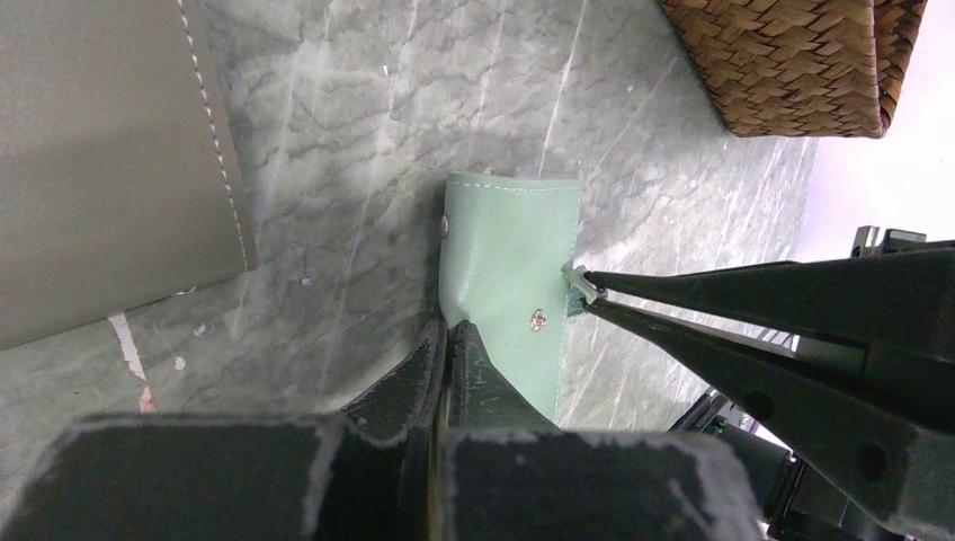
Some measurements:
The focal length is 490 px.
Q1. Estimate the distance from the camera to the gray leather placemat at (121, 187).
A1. The depth is 8.5 cm.

